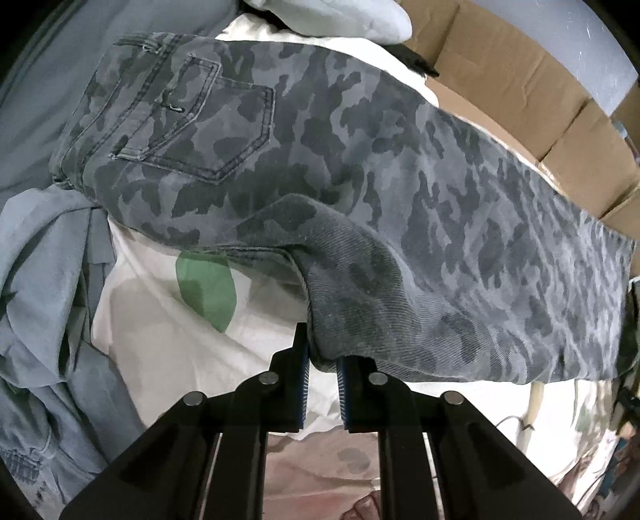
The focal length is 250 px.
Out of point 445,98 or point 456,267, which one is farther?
point 445,98

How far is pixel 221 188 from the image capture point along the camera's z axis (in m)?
0.174

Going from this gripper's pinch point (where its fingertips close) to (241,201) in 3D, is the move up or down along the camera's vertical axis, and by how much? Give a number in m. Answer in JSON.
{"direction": "up", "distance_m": 0.085}

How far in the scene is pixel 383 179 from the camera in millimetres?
199

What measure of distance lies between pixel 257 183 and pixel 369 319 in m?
0.135

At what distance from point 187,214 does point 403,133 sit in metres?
0.210

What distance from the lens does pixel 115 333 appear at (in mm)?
155

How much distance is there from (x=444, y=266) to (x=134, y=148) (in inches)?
11.62

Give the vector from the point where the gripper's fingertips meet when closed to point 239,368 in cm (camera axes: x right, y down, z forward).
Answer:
(-5.8, 3.9, 3.1)

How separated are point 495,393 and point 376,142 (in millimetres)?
295

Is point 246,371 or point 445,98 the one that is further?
point 445,98

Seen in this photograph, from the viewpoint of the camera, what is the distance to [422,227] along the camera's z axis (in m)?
0.202

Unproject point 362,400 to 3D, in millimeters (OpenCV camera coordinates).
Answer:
(14, 43, 70)

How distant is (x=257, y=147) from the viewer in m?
0.180

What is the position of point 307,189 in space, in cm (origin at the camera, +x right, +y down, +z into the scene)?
(-1.0, -6.1, 18.9)

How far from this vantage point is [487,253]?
0.212 m

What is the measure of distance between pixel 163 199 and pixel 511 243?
0.344 m

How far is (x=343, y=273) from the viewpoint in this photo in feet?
0.414

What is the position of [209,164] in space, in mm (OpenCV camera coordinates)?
(-88, -82, 170)

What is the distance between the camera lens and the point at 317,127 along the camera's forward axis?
19.1cm

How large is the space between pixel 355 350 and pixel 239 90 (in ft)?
0.758

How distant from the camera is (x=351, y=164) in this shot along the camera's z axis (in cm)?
19.5

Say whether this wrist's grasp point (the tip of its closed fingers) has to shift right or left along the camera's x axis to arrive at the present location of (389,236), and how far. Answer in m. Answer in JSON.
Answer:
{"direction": "right", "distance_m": 0.057}

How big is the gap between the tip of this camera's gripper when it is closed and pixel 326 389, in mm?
66

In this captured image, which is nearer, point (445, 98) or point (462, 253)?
point (462, 253)
